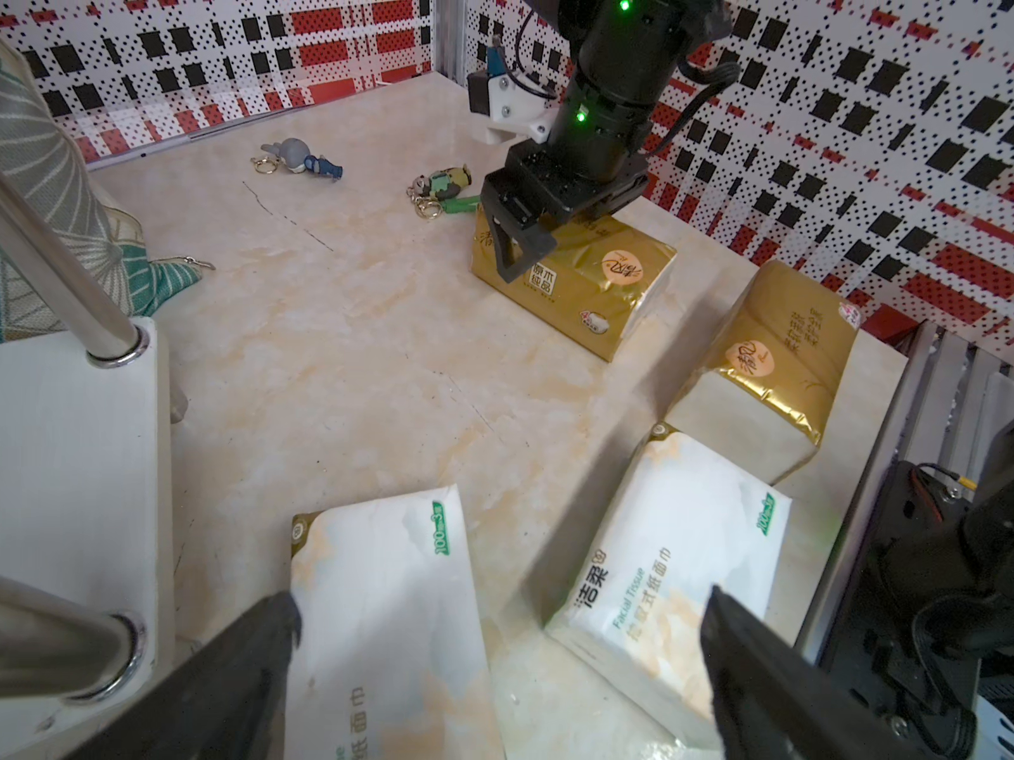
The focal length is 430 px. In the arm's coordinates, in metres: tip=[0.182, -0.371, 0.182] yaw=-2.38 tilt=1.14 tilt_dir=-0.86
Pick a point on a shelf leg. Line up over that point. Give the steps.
Shelf leg: pixel (9, 197)
Where the gripper would land: (462, 674)
Error right in the image ≈ -0.196 m
Error up in the image ≈ 0.141 m
Image right, in the arm's axes = (cos(yaw), sin(yaw)) = (cos(-2.38), sin(-2.38)) = (-0.724, -0.690)
Image up, in the arm's axes = (-sin(yaw), cos(yaw)) = (0.690, -0.724)
Move = error right × image right + error up × image up = -0.196 × (-0.724, -0.690) + 0.141 × (0.690, -0.724) = (0.239, 0.033) m
Target = tip + move = (0.182, -0.371) + (0.239, 0.033) = (0.421, -0.338) m
Distance to move = √(0.239² + 0.033²) = 0.241 m
Already lined up (within 0.02 m)? 0.241 ≥ 0.02, so no
